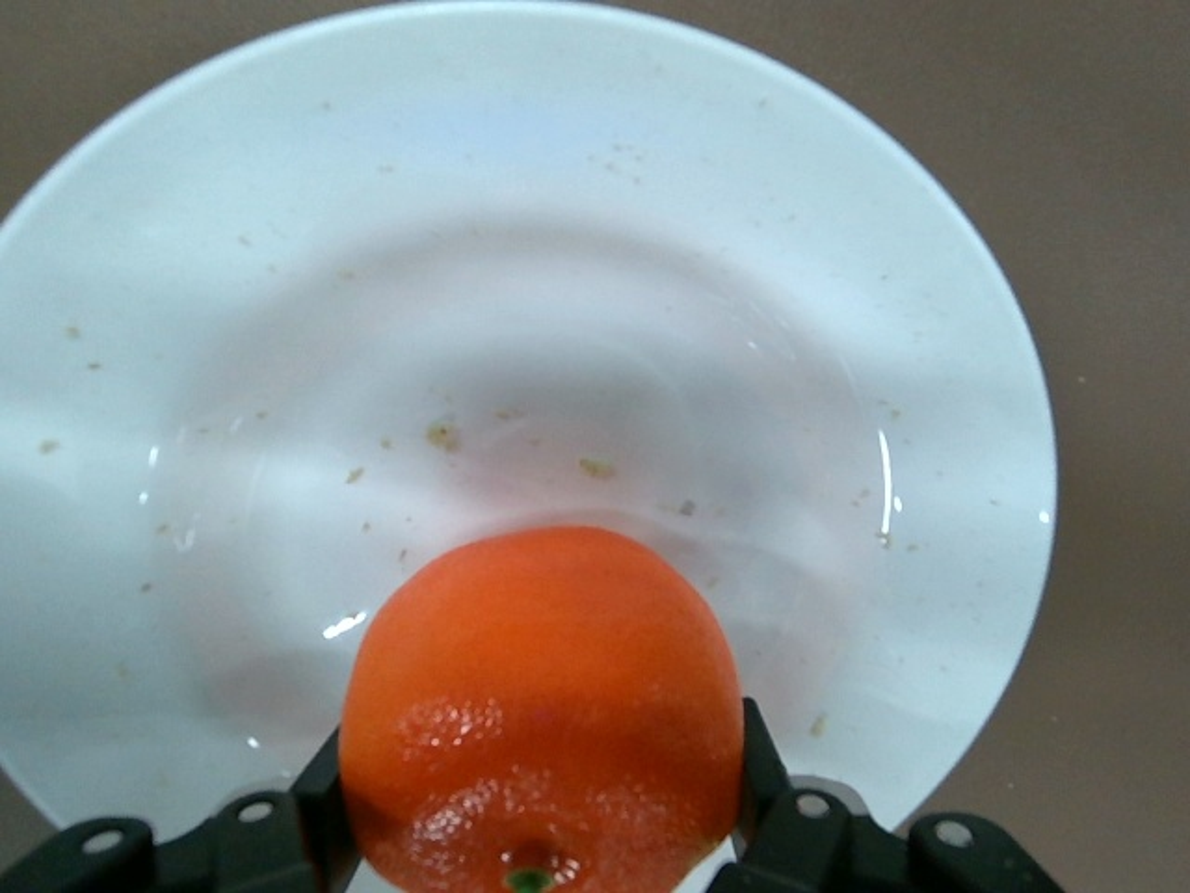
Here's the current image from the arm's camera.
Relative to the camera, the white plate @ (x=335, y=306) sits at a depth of 13.8 centimeters.
